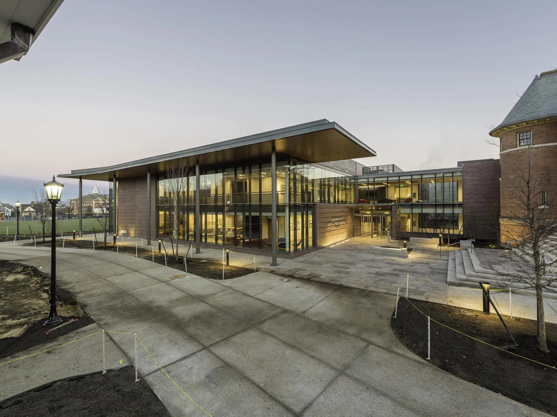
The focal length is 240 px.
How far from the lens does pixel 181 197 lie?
25.9 meters

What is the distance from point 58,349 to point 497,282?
17426mm

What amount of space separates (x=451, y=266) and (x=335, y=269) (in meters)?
7.22

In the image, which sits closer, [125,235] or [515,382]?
[515,382]

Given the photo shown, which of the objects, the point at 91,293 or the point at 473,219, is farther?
the point at 473,219

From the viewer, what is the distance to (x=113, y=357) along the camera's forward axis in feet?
20.3

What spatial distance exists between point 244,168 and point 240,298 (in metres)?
14.0

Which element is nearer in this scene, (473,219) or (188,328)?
(188,328)

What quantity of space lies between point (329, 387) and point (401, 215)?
2701cm

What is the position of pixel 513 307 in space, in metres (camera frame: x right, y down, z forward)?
(9.08, 3.81, 8.86)

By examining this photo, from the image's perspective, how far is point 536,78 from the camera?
20.3 m

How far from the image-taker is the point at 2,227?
50.9 metres

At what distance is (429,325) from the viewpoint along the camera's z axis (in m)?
6.67

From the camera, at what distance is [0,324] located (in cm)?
829

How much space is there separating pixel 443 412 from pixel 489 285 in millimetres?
9451

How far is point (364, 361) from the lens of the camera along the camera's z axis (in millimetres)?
5946

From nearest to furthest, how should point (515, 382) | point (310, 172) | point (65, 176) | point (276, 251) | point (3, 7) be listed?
1. point (3, 7)
2. point (515, 382)
3. point (276, 251)
4. point (310, 172)
5. point (65, 176)

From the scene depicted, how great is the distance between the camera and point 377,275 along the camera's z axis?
1355 centimetres

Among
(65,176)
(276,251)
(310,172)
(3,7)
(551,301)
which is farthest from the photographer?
(65,176)

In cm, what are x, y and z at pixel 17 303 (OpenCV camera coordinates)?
(-1095, 397, 1025)

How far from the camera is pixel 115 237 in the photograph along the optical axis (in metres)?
27.4

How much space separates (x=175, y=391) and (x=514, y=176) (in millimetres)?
26561

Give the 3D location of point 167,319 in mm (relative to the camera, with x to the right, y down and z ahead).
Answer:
(-3865, 3873, 8349)
